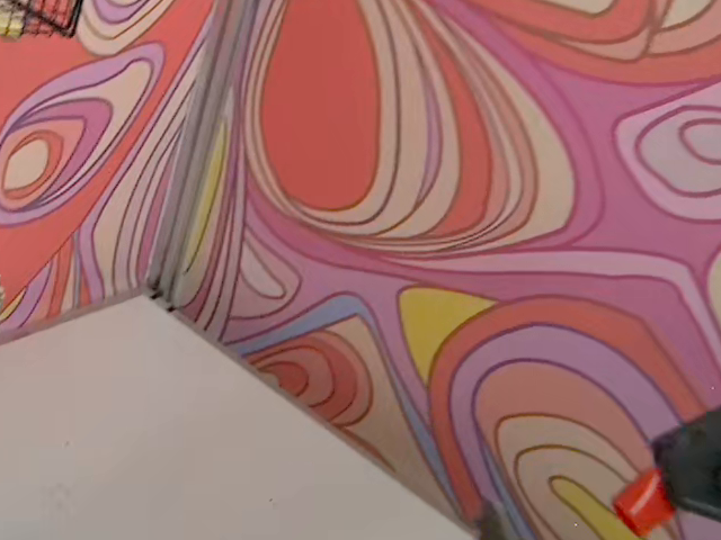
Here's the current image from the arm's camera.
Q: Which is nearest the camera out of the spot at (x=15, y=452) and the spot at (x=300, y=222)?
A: the spot at (x=15, y=452)
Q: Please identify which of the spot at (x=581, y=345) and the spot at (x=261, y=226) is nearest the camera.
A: the spot at (x=581, y=345)
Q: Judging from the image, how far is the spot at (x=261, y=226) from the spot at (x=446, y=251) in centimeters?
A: 21.8cm
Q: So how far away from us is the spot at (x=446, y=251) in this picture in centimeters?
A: 85.2cm
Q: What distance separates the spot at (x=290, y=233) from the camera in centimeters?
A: 92.9cm
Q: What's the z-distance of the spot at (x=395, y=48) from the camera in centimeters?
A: 83.0cm
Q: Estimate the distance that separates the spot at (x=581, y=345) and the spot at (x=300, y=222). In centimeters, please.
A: 29.3cm
